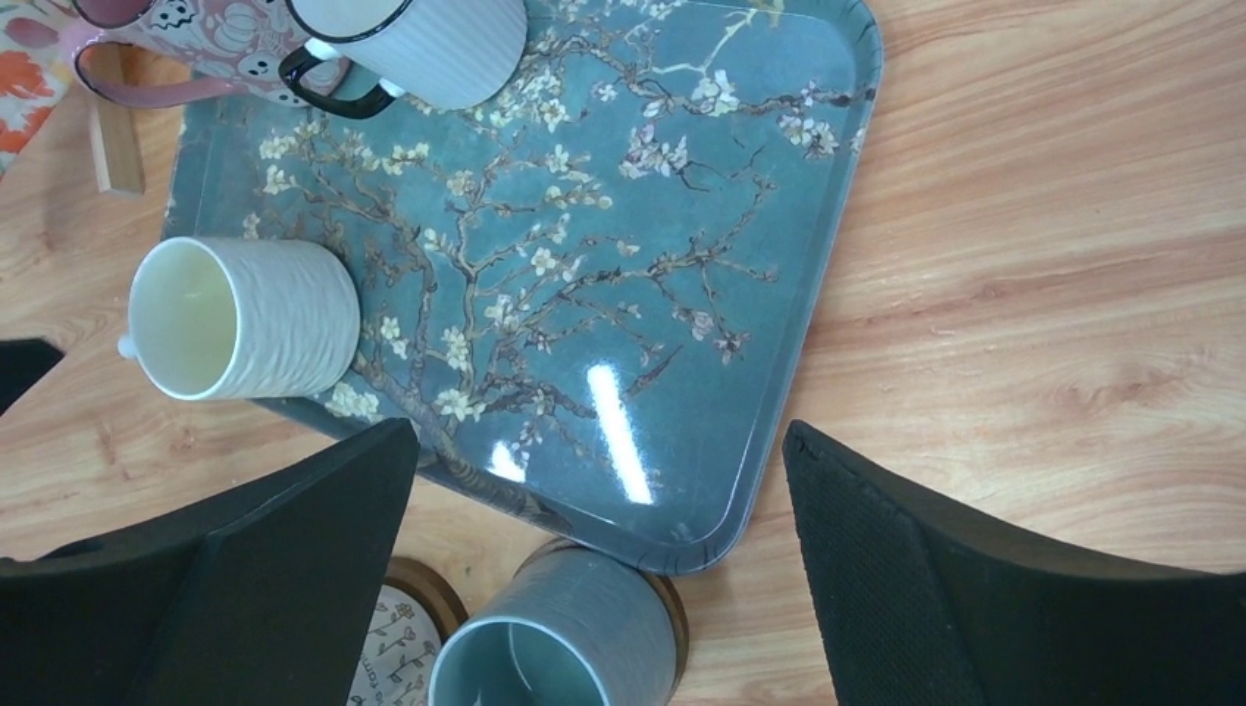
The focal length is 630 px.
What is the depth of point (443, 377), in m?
0.39
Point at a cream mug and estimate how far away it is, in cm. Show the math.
Pixel: (244, 305)
Edge pixels: (236, 398), (241, 240)
Apparent span = √((241 − 236)² + (398 − 240)²) = 158 px
Actual span ≈ 8.7 cm
Depth = focal length × actual span ÷ apparent span = 630 × 8.7 ÷ 158 = 34.7 cm
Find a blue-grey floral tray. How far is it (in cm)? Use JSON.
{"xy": [578, 228], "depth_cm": 35.4}
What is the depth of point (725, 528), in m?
0.33
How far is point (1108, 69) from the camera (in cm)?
27.5
